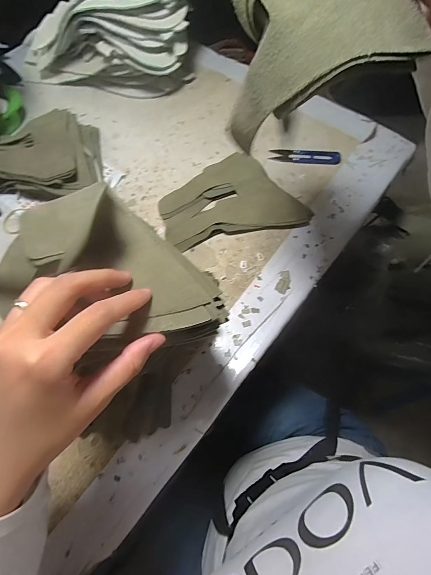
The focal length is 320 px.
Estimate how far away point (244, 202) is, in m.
0.448
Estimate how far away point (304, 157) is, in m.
0.486
